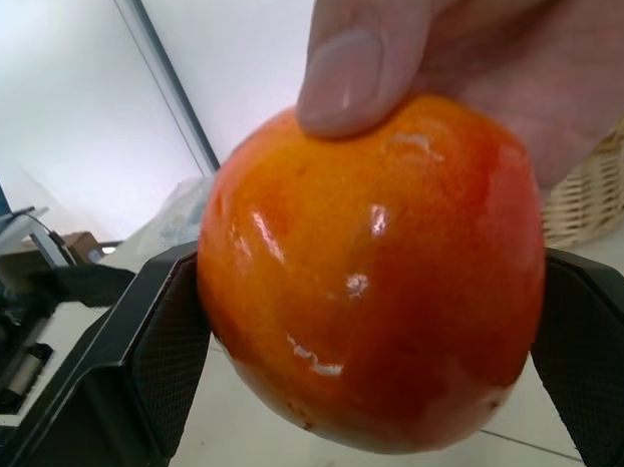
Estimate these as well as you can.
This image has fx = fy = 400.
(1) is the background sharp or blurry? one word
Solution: Blurry
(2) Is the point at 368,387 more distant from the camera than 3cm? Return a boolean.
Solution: True
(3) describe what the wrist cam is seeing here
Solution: A person's hand holds a shiny round orange-red fruit, possibly a persimmon or tomato, between two dark gripper jaws, with a pale floor and part of a wicker basket behind.
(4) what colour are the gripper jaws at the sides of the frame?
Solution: black
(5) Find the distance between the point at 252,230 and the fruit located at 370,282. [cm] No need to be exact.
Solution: 2
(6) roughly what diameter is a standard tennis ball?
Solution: about 6.7 cm
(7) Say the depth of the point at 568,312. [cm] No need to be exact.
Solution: 7
